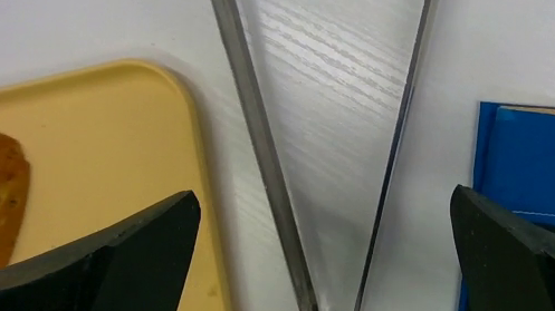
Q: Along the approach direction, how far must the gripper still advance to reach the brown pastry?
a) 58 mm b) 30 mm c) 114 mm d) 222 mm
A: a) 58 mm
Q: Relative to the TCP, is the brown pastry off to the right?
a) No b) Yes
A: a) No
